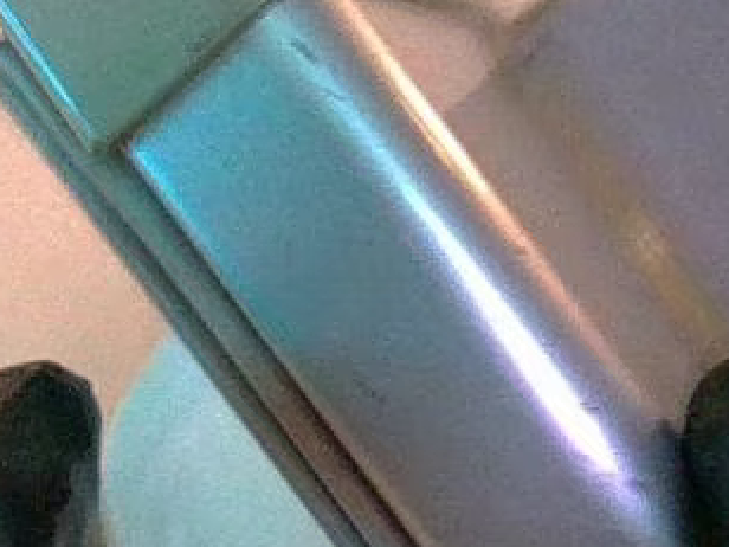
> how far away is the spot at pixel 299,335 from the camera in this shot
Options: 397 mm | 195 mm | 96 mm | 807 mm
96 mm
> distance camera the spot at pixel 391,15
Options: 102 mm | 221 mm
102 mm
> How far is the spot at pixel 382,100 from where the picture was taken?
Options: 19 mm | 92 mm | 42 mm
92 mm
> Please report the distance between the lens and the spot at pixel 569,510.
Options: 193 mm | 90 mm
90 mm
> Is the spot at pixel 204,278 less than 200 mm out from the lens?
Options: No | Yes
Yes
> Please report the distance between the lens and the spot at pixel 498,309.
Options: 89 mm | 37 mm | 57 mm | 24 mm
89 mm
